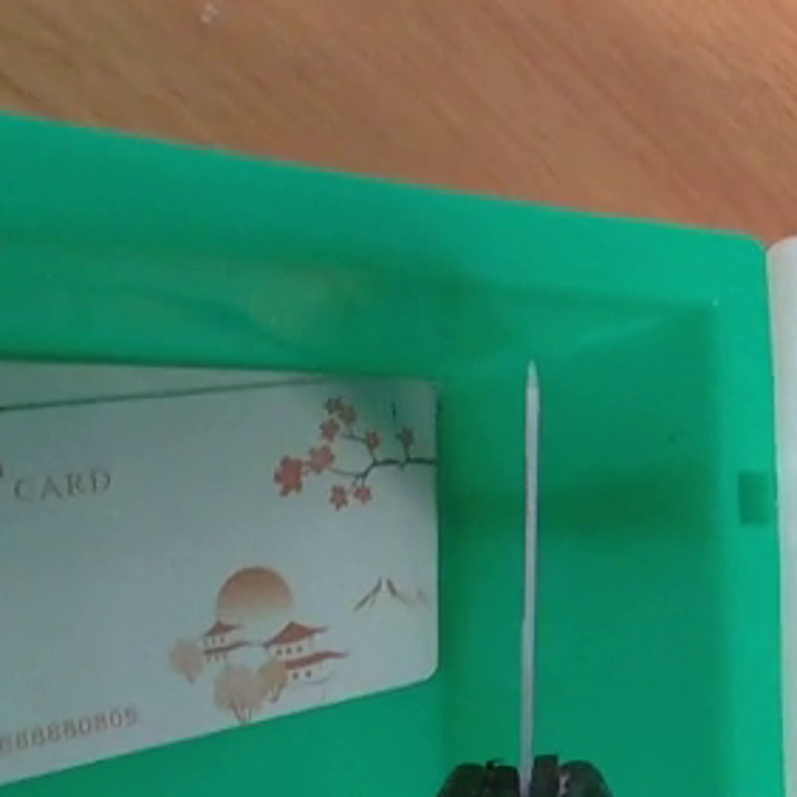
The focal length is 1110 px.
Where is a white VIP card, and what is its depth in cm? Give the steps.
Location: (108, 577)
Edge pixels: (130, 402), (171, 741)
Apparent size = sqrt((171 - 130)^2 + (741 - 402)^2) = 341 px
True size: about 5.4 cm
Depth = focal length * true size / apparent size = 1110 * 5.4 / 341 = 17.6 cm
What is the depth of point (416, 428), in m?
0.199
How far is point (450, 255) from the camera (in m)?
0.125
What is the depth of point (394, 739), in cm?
19.5
